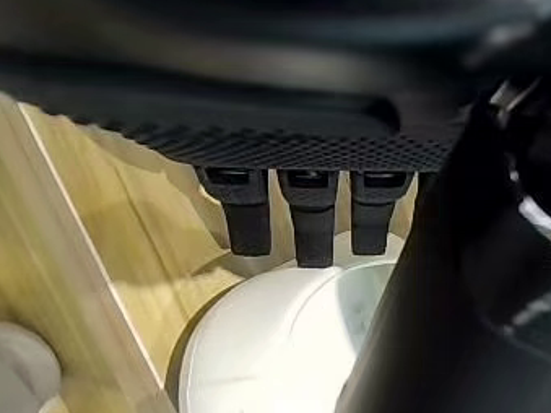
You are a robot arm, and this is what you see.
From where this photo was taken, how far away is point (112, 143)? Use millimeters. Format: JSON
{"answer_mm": 171}

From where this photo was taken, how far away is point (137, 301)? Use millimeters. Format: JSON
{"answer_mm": 174}

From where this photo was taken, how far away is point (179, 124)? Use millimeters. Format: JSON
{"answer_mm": 67}

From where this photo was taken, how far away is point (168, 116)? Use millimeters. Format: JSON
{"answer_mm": 64}

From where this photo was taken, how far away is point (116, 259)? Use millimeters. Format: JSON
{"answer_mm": 170}

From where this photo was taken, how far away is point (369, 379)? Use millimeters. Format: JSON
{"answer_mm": 71}

